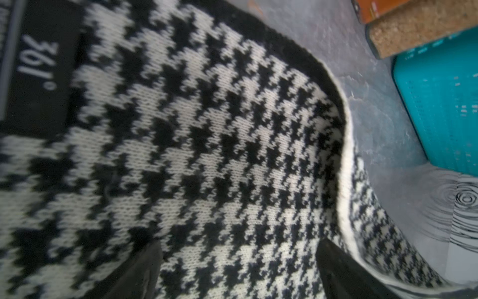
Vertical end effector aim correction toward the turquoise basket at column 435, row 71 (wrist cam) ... up
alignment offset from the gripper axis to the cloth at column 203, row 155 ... left by 2.1 centimeters, up by 4.0 centimeters
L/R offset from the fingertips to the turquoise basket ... right by 25.0 centimeters
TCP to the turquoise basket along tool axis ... 16.8 centimeters
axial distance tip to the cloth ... 2.6 centimeters
